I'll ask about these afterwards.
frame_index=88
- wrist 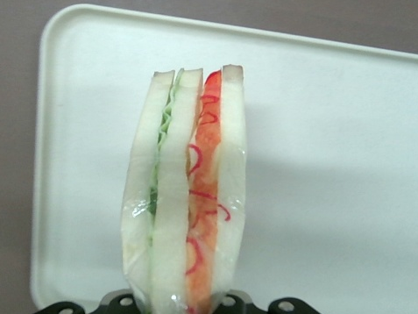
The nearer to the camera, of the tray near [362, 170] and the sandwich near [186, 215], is the sandwich.
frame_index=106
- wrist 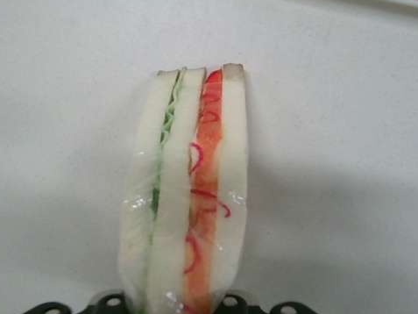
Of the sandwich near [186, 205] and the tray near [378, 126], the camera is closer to the sandwich.
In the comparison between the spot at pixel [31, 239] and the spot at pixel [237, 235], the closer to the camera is the spot at pixel [237, 235].
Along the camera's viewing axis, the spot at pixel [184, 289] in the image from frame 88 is 0.11 meters out.
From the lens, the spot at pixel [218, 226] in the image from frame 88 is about 0.12 meters away.
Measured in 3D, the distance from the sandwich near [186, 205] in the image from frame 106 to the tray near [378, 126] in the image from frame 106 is 0.13 meters.
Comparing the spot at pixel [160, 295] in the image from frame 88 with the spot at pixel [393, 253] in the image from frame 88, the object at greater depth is the spot at pixel [393, 253] in the image from frame 88.
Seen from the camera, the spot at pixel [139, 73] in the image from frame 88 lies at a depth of 0.27 meters.
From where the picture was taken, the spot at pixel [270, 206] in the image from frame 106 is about 0.20 meters away.
